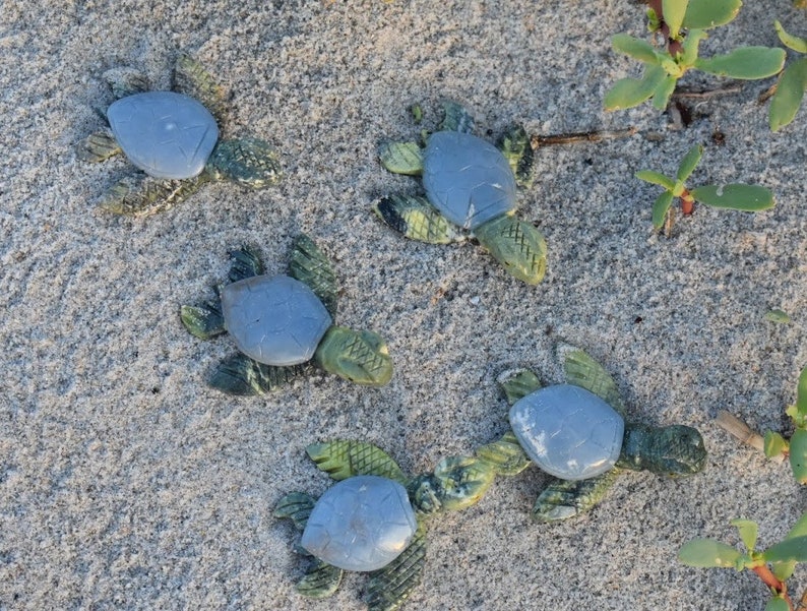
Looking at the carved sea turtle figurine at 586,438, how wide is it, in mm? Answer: 50 mm
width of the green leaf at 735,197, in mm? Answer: It measures about 8 mm.
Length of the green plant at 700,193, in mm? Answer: Around 45 mm, longest side.
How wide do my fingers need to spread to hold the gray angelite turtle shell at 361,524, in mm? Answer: That'd be about 30 mm.
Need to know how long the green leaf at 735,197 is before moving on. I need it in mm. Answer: It comes to about 28 mm.
